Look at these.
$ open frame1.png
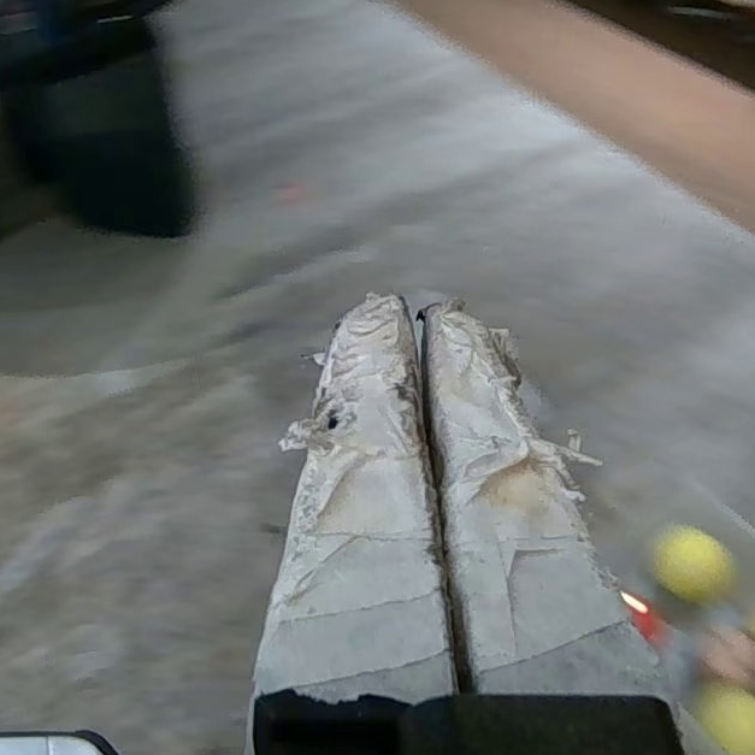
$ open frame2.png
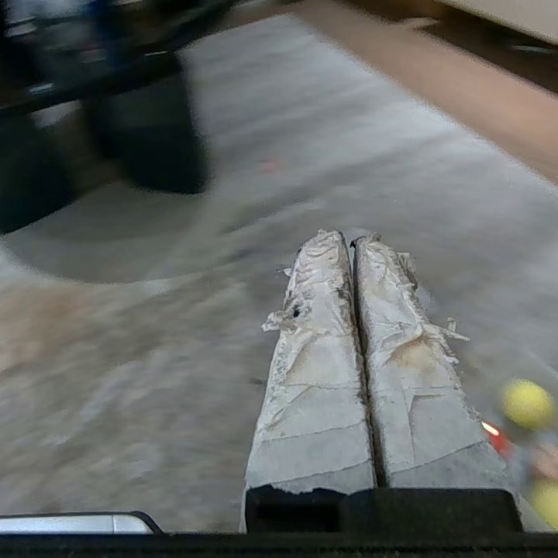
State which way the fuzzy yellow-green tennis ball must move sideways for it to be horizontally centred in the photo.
Left
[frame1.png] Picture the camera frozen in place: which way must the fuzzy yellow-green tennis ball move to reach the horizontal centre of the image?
Left
